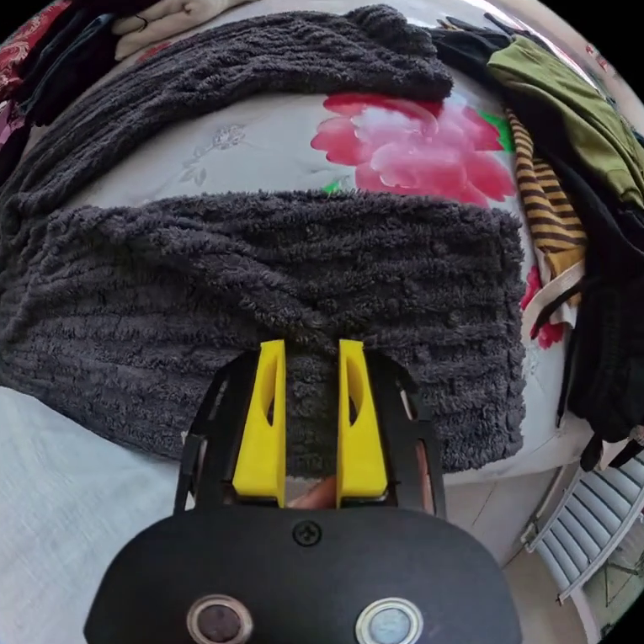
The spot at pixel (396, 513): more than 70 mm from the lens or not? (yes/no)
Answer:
no
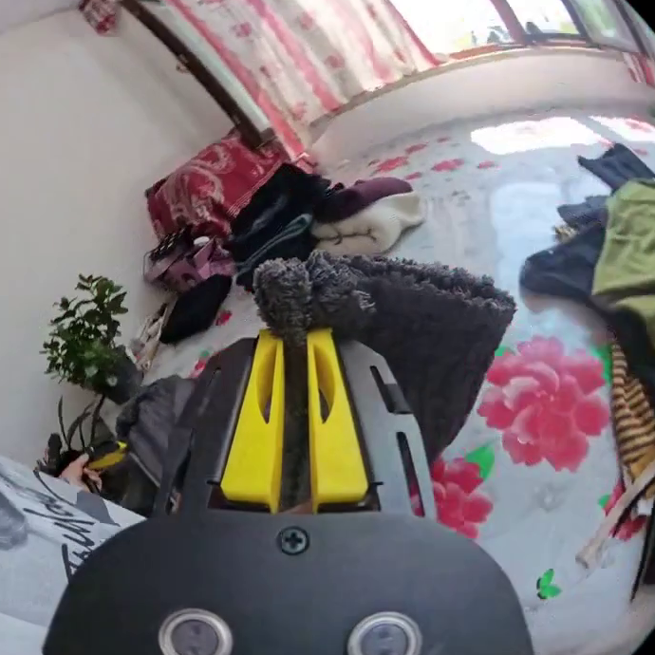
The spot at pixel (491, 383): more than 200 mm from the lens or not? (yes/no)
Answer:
yes
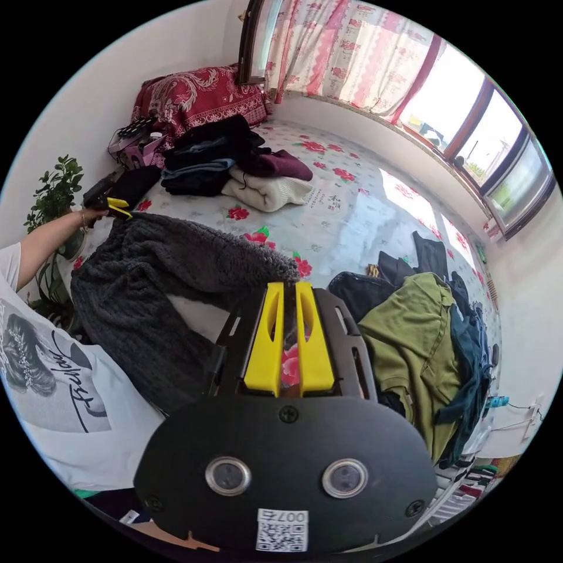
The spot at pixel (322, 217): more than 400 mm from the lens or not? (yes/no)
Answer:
yes
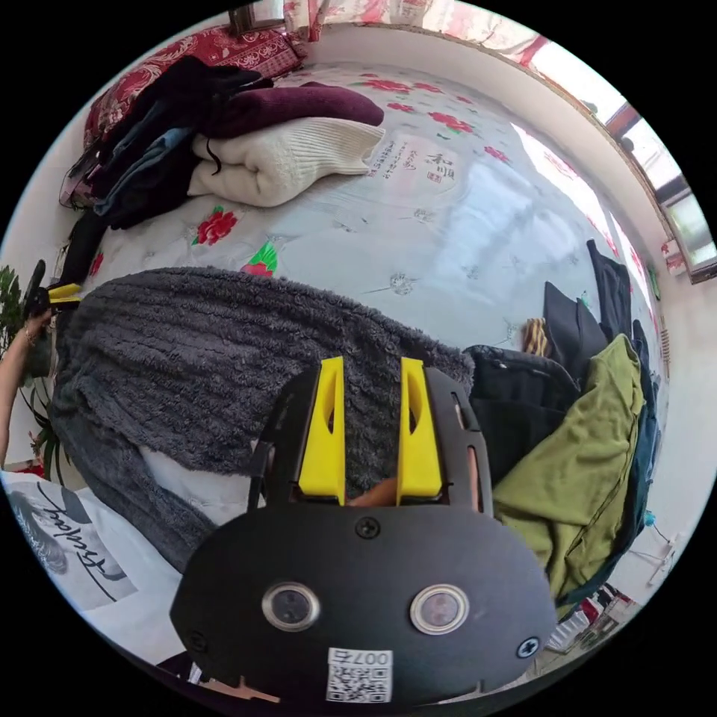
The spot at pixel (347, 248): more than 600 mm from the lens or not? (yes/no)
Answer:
no
